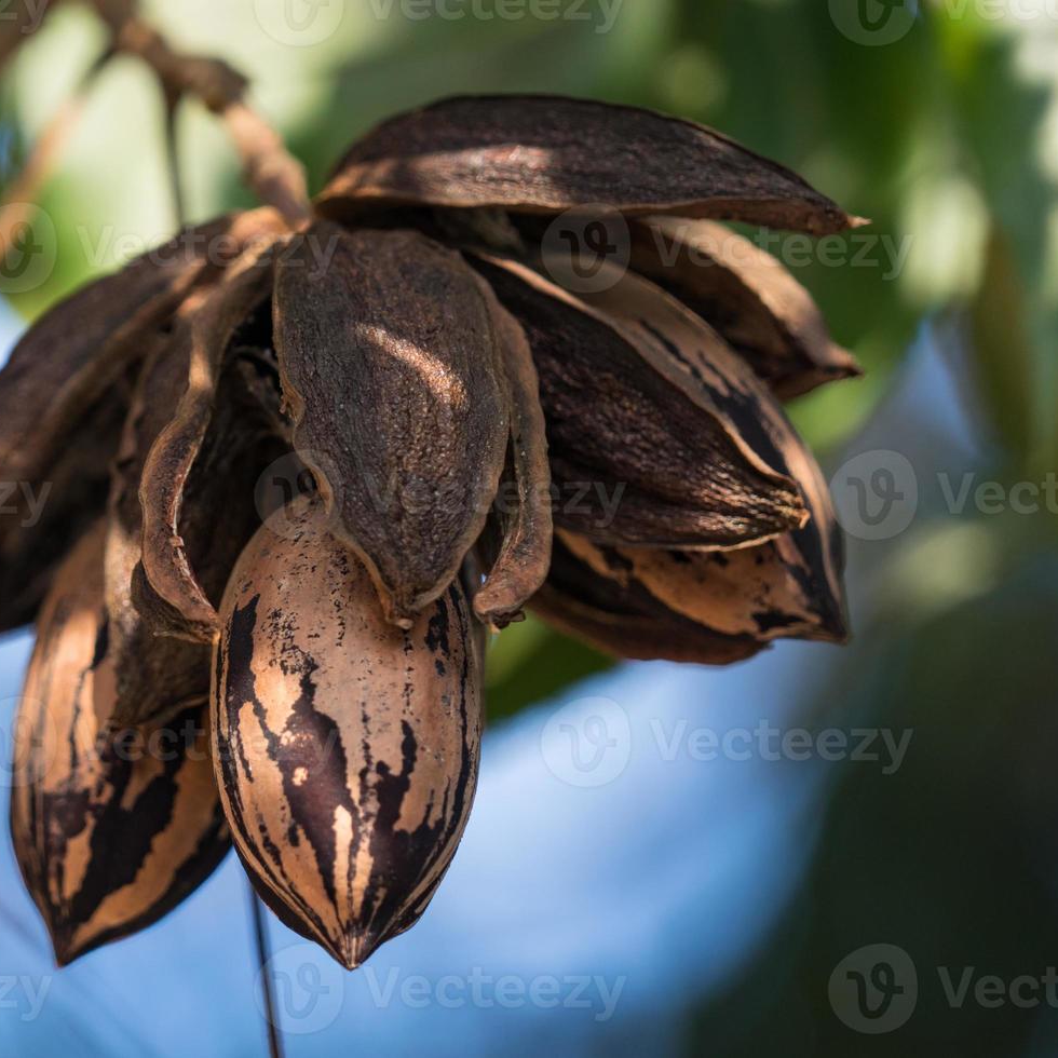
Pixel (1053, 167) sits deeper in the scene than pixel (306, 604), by seven centimetres.
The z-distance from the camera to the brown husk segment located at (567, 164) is twenty-four centimetres.
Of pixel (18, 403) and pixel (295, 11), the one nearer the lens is pixel (18, 403).
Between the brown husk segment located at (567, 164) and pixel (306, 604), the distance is five centimetres.
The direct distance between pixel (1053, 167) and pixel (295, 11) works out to ten centimetres.
